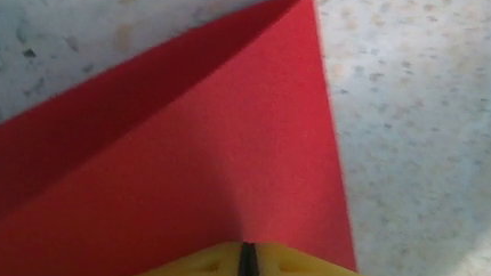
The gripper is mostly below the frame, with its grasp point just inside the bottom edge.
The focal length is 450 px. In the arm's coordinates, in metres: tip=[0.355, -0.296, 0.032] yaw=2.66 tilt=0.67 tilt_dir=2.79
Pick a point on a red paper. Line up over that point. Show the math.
Red paper: at (199, 146)
Going straight down, the gripper lands at: (201, 220)
Error right in the image ≈ -0.006 m
Error up in the image ≈ 0.027 m
Image right, in the arm's axes = (cos(yaw), sin(yaw)) = (cos(2.66), sin(2.66)) = (-0.886, 0.463)
Image up, in the arm's axes = (-sin(yaw), cos(yaw)) = (-0.463, -0.886)
Move = error right × image right + error up × image up = -0.006 × (-0.886, 0.463) + 0.027 × (-0.463, -0.886) = (-0.007, -0.027) m
New position = tip + move = (0.355, -0.296) + (-0.007, -0.027) = (0.348, -0.323) m
Length of the move = √((-0.007)² + (-0.027)²) = 0.028 m
Already lined up (within 0.02 m)? 0.028 ≥ 0.02, so no
